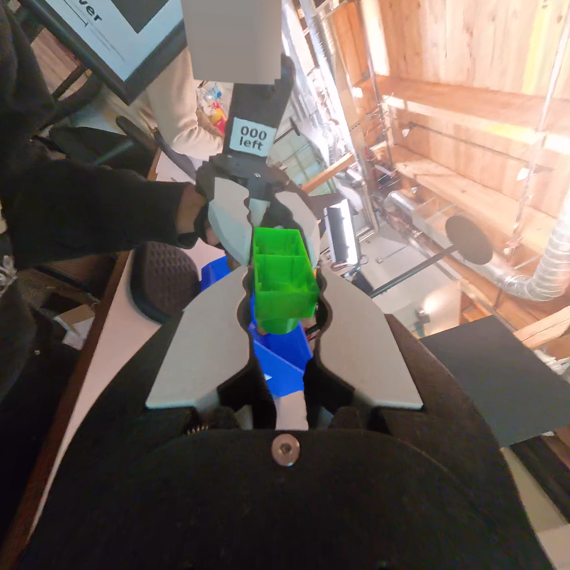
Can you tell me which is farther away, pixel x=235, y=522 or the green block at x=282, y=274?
The green block at x=282, y=274
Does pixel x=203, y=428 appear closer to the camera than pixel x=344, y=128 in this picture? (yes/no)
Yes
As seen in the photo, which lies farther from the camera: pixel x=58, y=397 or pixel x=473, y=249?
Pixel x=473, y=249
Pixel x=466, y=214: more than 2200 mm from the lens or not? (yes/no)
Yes
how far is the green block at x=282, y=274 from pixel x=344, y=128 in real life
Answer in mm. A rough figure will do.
5553 mm
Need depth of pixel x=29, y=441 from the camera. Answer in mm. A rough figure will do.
201 mm
